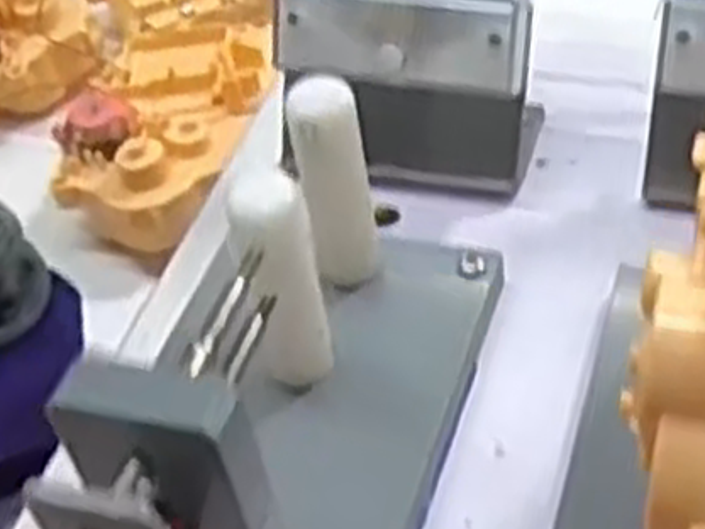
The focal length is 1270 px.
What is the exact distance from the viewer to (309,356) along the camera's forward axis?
27.5 cm

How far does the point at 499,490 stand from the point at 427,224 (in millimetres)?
87

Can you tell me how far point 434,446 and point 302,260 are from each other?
5.1cm

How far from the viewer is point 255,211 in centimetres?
24.8

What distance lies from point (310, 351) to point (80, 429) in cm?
8.7

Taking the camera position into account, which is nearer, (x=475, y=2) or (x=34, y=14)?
(x=475, y=2)

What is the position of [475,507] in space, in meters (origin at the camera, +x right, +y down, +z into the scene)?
(0.026, 0.051, 0.264)

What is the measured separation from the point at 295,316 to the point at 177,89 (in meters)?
0.202

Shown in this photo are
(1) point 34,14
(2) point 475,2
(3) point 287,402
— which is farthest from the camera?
(1) point 34,14

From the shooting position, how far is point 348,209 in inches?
11.28

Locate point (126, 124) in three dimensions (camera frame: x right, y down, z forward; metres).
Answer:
(-0.074, -0.046, 0.429)

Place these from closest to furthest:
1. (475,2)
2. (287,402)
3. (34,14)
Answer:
(287,402) < (475,2) < (34,14)

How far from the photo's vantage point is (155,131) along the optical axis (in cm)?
42.5

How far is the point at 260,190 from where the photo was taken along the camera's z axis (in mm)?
250

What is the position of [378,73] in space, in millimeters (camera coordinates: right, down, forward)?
(7, -47, 319)

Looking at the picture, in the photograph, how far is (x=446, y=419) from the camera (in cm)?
28.1

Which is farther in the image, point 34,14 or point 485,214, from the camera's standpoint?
point 34,14

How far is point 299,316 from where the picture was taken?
26.9 centimetres

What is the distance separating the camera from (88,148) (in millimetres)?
430

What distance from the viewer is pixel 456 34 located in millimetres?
316

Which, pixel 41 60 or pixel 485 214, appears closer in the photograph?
pixel 485 214

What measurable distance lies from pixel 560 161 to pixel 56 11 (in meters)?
0.231

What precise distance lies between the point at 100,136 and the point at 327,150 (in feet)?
0.576
